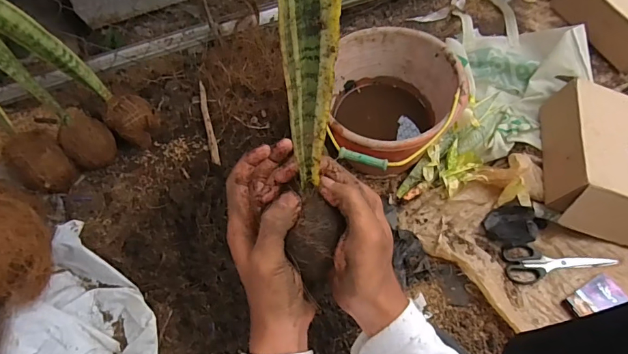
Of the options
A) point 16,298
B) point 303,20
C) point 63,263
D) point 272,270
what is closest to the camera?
point 303,20

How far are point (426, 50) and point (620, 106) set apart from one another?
1.245 ft

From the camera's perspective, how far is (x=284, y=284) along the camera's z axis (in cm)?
30.8

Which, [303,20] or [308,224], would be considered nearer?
[303,20]

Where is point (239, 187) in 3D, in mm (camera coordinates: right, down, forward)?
(-65, 9, 356)

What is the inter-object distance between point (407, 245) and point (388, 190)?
111 millimetres

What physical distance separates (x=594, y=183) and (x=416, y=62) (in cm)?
38.0

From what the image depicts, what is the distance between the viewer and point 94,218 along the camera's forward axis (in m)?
0.774

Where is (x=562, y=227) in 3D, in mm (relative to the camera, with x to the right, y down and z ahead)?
(464, 95, 764)

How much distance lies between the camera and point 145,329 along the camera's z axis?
0.674m

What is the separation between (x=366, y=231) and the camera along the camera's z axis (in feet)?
0.979

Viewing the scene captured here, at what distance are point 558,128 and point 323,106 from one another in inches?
28.17

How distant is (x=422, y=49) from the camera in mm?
792

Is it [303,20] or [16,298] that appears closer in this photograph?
[303,20]

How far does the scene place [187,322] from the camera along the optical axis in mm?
672

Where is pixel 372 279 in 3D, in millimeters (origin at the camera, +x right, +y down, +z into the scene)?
(43, 76, 303)

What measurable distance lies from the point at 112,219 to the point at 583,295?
0.860 meters

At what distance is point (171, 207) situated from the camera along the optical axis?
755 millimetres

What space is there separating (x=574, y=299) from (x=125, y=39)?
1138 mm

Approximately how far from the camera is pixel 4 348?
24.61 inches

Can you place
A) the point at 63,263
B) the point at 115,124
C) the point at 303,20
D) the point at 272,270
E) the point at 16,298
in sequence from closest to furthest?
the point at 303,20
the point at 272,270
the point at 16,298
the point at 63,263
the point at 115,124

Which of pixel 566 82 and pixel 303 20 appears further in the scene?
pixel 566 82

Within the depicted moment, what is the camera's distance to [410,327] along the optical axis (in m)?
0.314
